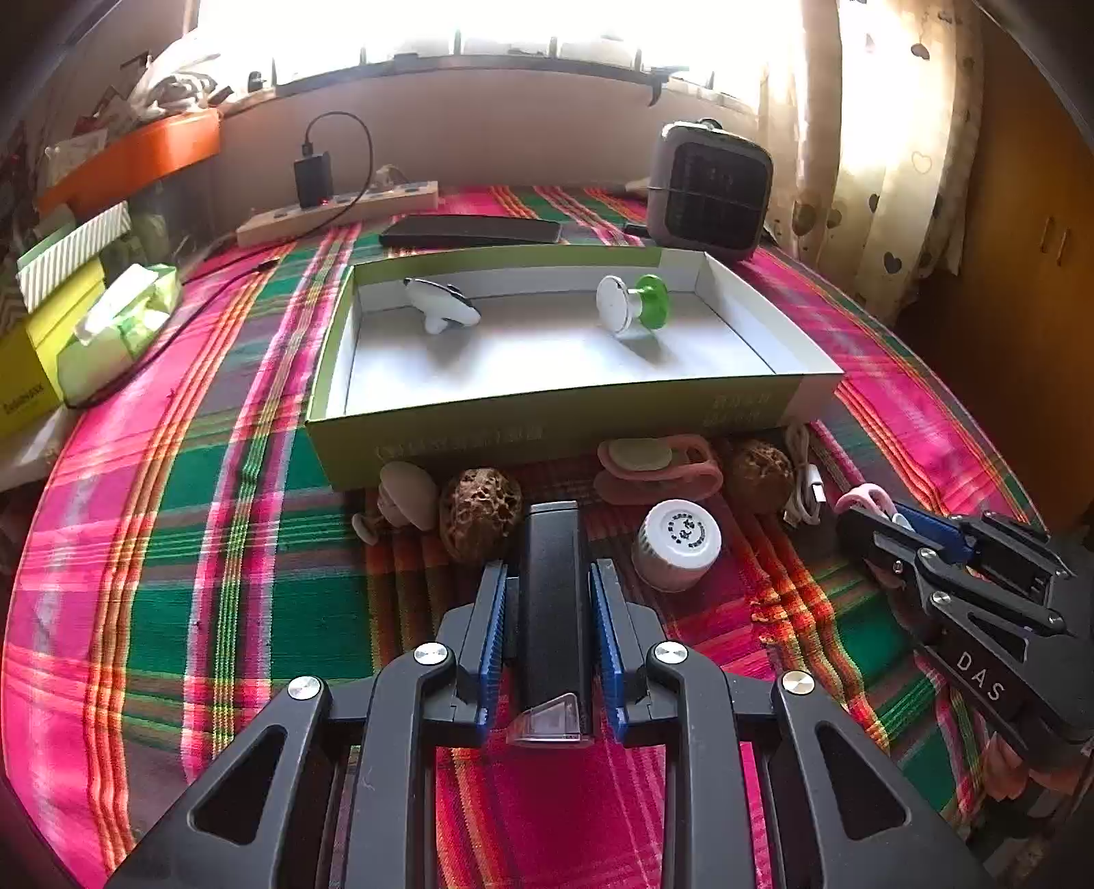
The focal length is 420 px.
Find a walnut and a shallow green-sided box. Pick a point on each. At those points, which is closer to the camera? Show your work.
Walnut: at (480, 501), depth ≈ 12.0 cm
Shallow green-sided box: at (435, 383), depth ≈ 19.1 cm
Comparison: 12.0 < 19.1
Closer: walnut
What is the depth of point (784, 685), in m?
0.063
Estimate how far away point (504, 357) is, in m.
0.209
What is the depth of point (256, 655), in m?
0.103
